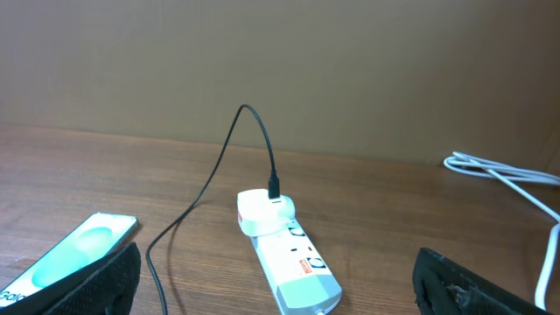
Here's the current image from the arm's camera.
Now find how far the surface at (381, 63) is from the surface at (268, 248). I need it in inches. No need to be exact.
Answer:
16in
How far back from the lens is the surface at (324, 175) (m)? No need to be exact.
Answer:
0.55m
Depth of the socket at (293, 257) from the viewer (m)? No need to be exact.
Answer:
0.32m
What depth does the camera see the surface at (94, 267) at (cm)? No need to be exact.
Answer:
7cm
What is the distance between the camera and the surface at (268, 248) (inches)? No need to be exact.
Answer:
13in
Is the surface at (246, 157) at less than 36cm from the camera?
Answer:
no
